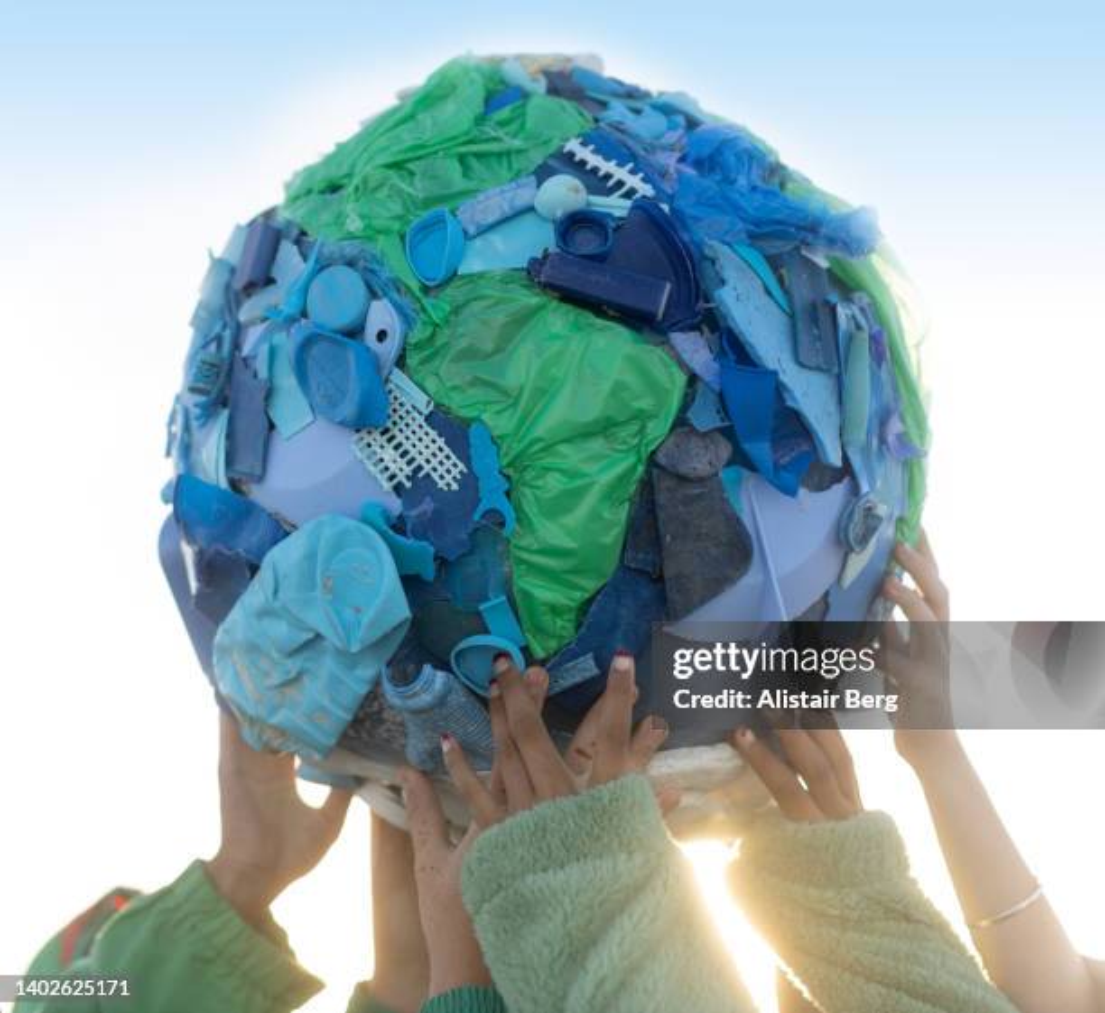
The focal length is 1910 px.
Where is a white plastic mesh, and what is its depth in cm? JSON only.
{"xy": [407, 448], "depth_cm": 119.7}
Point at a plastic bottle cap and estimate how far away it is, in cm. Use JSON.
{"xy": [338, 298], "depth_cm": 121.8}
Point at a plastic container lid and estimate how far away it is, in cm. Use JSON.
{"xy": [340, 378], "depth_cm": 119.8}
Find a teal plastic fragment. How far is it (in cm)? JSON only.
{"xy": [311, 636], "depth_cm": 119.9}
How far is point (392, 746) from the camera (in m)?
1.244
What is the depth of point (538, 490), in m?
1.184
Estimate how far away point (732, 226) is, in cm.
124.0
